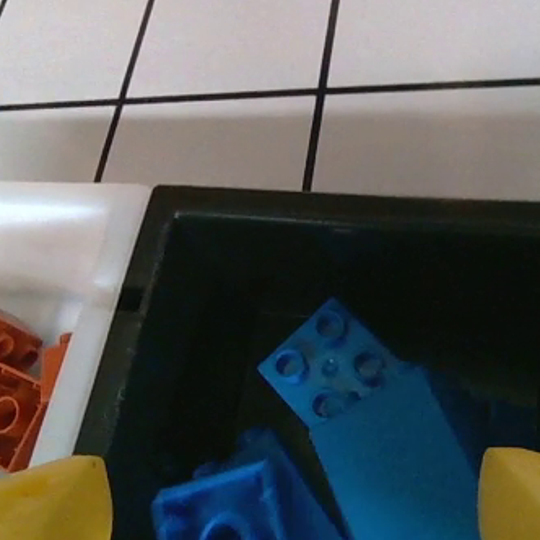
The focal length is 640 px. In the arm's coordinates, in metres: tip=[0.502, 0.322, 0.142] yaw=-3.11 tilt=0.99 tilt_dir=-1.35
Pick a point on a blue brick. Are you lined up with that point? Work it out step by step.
Blue brick: pixel (397, 464)
Where the gripper would land if it went straight down: (373, 531)
Offset right in the picture ≈ 0.007 m
Offset up in the picture ≈ 0.015 m
Picture right, in the arm's axes = (cos(yaw), sin(yaw)) = (cos(-3.11), sin(-3.11)) = (-1.000, -0.032)
Picture up, in the arm's axes = (-sin(yaw), cos(yaw)) = (0.032, -1.000)
Move = offset right · picture right + offset up · picture up = 0.007 · (-1.000, -0.032) + 0.015 · (0.032, -1.000) = (-0.007, -0.015) m
New position = tip + move = (0.502, 0.322) + (-0.007, -0.015) = (0.495, 0.307) m
Length of the move = √((-0.007)² + (-0.015)²) = 0.017 m
Lined up (within 0.02 m)? 0.017 < 0.02, so yes
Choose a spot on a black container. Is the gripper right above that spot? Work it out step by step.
Black container: pixel (498, 296)
Where the gripper would land if it went straight down: (373, 531)
Offset right in the picture ≈ 0.039 m
Offset up in the picture ≈ 0.055 m
Picture right, in the arm's axes = (cos(yaw), sin(yaw)) = (cos(-3.11), sin(-3.11)) = (-1.000, -0.032)
Picture up, in the arm's axes = (-sin(yaw), cos(yaw)) = (0.032, -1.000)
Move = offset right · picture right + offset up · picture up = 0.039 · (-1.000, -0.032) + 0.055 · (0.032, -1.000) = (-0.037, -0.056) m
New position = tip + move = (0.502, 0.322) + (-0.037, -0.056) = (0.465, 0.266) m
Length of the move = √((-0.037)² + (-0.056)²) = 0.067 m
Lined up (within 0.02 m)? 0.067 ≥ 0.02, so no
